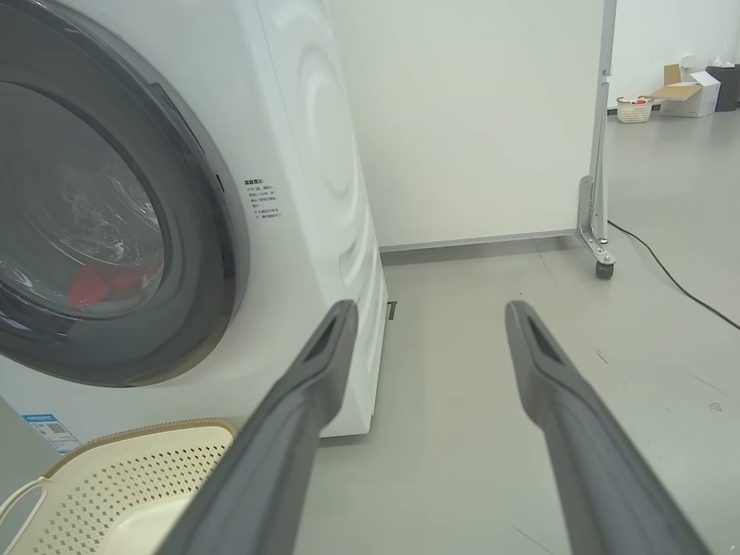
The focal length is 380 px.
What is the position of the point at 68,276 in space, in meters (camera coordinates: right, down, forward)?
(-0.417, 0.000, 0.568)

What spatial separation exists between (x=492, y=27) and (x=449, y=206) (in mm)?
408

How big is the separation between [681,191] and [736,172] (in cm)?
33.6

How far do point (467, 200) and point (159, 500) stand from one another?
0.919 metres

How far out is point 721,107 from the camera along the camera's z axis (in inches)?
82.82

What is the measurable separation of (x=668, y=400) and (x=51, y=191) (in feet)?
3.141

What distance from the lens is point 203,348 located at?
49.9 cm

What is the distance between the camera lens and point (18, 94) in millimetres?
435

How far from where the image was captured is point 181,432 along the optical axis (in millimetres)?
571

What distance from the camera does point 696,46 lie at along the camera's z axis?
2.191 meters

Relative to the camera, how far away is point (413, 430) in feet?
2.078

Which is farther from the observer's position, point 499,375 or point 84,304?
point 499,375

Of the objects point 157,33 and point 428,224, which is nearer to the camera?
point 157,33

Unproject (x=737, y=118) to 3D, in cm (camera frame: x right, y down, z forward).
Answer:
(217.5, -96.3, 200.3)

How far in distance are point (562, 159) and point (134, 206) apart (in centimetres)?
91.8

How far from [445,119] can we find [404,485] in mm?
807

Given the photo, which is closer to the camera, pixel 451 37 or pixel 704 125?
pixel 451 37

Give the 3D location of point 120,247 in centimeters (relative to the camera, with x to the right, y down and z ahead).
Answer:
(-33.6, -4.0, 55.3)

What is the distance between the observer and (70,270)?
1.873 ft

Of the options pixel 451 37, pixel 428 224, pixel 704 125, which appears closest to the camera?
pixel 451 37

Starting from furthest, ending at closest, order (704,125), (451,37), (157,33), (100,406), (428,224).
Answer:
(704,125) > (428,224) > (451,37) > (100,406) > (157,33)

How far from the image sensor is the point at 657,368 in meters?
0.623

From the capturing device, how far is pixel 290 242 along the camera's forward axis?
1.518 feet
